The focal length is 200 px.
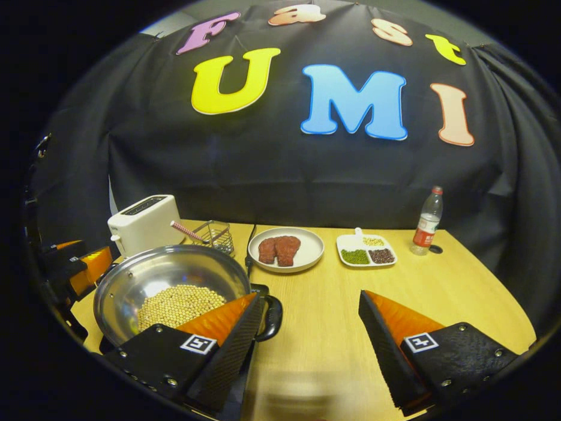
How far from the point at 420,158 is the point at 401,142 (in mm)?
96

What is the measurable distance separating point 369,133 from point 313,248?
44.8 cm

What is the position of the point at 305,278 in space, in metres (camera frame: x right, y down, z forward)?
(0.056, 0.182, 0.424)

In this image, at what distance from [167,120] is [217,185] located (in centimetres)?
39.5

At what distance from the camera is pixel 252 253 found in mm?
499

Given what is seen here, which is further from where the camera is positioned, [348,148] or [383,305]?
[348,148]

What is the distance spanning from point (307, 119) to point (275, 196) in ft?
1.027

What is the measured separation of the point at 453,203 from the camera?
51.7 cm

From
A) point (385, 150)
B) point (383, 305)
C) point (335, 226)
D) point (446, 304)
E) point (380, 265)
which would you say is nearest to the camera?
point (383, 305)

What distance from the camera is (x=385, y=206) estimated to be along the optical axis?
1.968 ft

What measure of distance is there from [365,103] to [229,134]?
0.466 metres

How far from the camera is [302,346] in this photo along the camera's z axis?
249 mm

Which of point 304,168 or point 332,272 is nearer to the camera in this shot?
point 332,272

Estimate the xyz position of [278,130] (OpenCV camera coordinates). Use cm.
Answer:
(-1.3, -29.2, 57.8)

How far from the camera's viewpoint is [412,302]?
0.969 feet

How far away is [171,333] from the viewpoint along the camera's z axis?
0.069 m

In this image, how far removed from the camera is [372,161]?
0.558m

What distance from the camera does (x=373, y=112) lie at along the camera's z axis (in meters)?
0.493

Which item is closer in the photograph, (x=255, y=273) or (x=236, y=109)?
(x=255, y=273)

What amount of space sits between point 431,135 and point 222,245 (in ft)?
2.587

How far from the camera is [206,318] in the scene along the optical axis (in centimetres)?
10.2

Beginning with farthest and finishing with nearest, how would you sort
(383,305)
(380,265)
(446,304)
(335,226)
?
(335,226) → (380,265) → (446,304) → (383,305)

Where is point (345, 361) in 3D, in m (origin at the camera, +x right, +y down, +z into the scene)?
(0.092, 0.273, 0.204)
